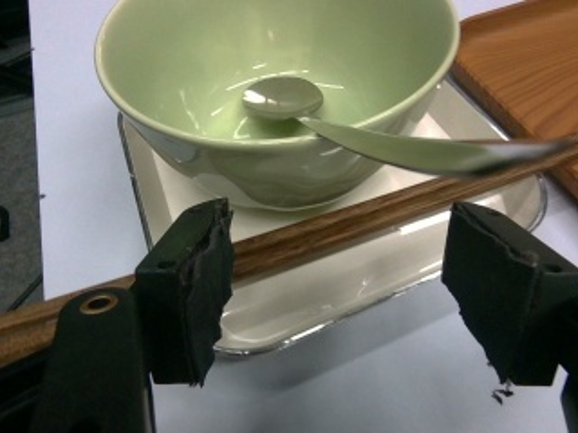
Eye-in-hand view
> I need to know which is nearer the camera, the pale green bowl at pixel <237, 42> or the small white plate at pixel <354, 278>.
small white plate
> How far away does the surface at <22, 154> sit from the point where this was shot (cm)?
106.2
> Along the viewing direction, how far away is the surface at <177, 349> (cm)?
7.2
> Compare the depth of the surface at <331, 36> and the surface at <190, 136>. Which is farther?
surface at <331, 36>
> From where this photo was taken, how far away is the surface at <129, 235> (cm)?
16.9
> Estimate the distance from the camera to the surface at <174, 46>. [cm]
16.6
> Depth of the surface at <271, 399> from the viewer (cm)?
12.9
